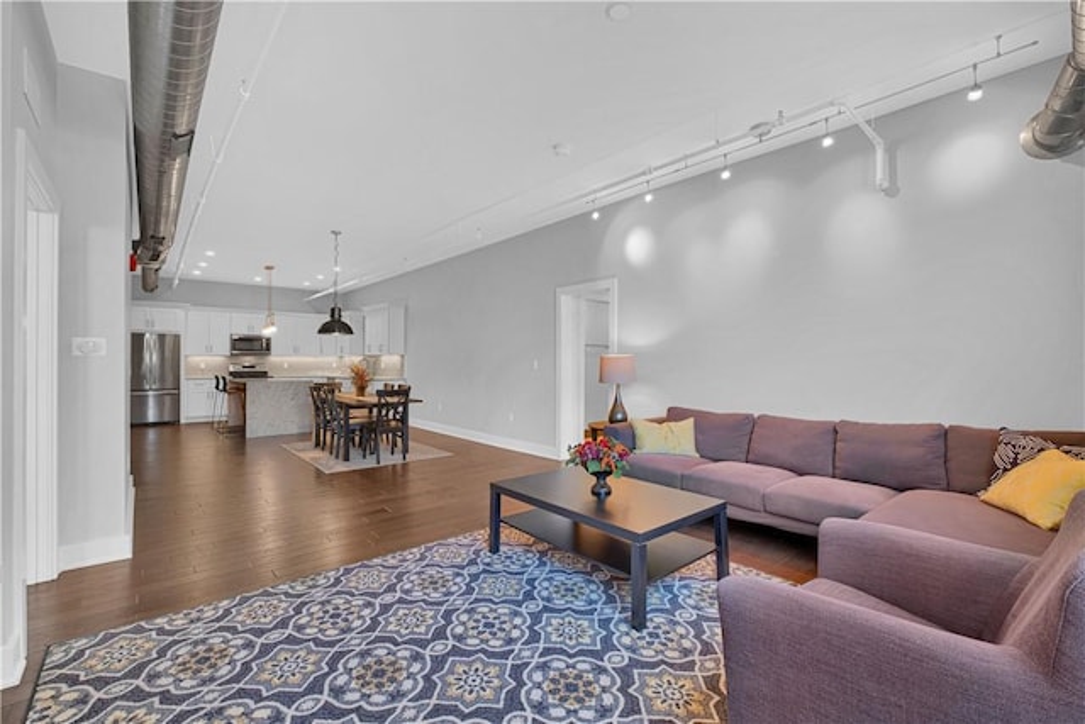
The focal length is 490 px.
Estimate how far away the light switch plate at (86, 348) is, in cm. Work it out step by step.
Edges: (70, 347), (106, 347)
Physical size: about 22.1 cm
Size in the image = 106 - 70 = 36 px
Distance = focal length * physical size / size in the image = 490 * 22.1 / 36 = 300.8 cm
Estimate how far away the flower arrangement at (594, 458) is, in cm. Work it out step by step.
Edges: (567, 454), (630, 454)
Physical size: about 36.8 cm
Size in the image = 630 - 567 = 63 px
Distance = focal length * physical size / size in the image = 490 * 36.8 / 63 = 286.2 cm
